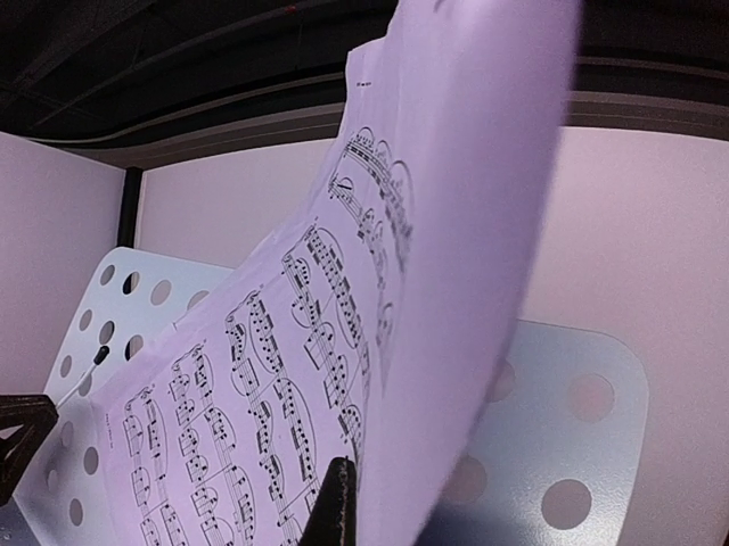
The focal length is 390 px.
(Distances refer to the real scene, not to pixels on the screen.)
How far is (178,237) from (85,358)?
497 millimetres

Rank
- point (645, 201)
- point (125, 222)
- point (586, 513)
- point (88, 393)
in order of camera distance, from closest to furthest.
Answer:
point (586, 513) → point (88, 393) → point (645, 201) → point (125, 222)

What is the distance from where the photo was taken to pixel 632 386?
131mm

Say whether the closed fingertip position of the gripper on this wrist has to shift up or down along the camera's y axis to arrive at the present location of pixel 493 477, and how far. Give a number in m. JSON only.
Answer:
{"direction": "down", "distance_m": 0.030}

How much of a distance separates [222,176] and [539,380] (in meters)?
0.646

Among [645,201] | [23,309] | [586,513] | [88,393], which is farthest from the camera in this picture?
[23,309]

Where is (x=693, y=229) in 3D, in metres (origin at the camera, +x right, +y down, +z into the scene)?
(0.458, -0.061, 0.387)

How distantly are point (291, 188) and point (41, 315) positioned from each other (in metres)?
0.544

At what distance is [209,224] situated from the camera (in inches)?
26.41

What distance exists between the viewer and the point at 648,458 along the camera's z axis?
39.8 centimetres

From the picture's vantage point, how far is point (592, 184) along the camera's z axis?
1.459ft

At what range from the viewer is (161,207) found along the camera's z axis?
73.7 cm

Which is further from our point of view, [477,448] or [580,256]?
[580,256]

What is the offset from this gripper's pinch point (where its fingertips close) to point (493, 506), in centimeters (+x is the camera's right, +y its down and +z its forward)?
(5.5, 4.1, 3.6)

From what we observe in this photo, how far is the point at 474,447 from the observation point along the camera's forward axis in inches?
5.75

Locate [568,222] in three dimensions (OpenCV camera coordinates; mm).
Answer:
(280, -68, 454)

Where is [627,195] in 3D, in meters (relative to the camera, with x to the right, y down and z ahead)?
(0.364, -0.106, 0.427)

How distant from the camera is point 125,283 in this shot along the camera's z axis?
0.270m

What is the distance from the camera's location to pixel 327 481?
7.9 cm

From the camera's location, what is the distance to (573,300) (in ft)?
1.473

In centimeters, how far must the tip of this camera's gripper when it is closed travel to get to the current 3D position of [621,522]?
11.5

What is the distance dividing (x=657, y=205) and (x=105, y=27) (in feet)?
9.666

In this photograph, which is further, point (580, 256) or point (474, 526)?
point (580, 256)

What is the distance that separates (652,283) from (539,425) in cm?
41.6

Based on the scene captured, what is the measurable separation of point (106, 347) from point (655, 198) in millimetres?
631

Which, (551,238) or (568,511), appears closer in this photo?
(568,511)

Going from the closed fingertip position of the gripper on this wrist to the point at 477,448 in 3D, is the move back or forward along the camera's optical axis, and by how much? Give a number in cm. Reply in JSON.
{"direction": "forward", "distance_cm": 5.1}
